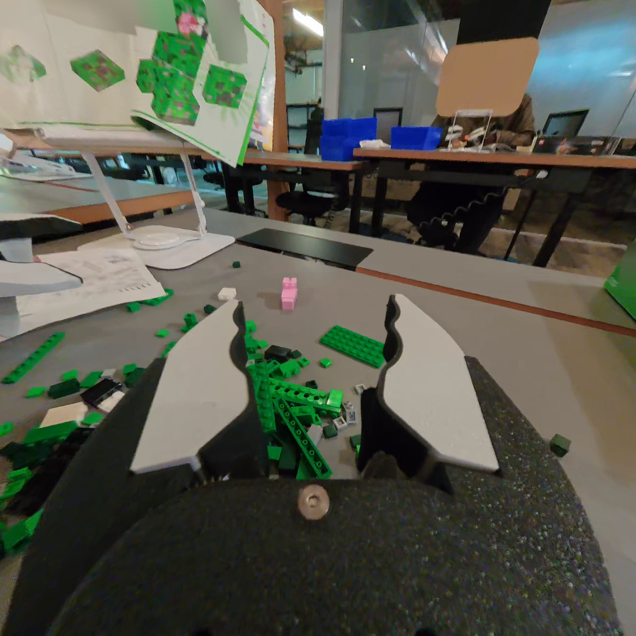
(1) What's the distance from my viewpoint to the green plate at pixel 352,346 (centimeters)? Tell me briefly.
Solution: 25.9 cm or so.
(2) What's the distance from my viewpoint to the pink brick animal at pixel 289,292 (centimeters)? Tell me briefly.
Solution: 32.1 cm or so.
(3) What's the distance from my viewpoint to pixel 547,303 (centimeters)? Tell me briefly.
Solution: 34.2 cm or so.
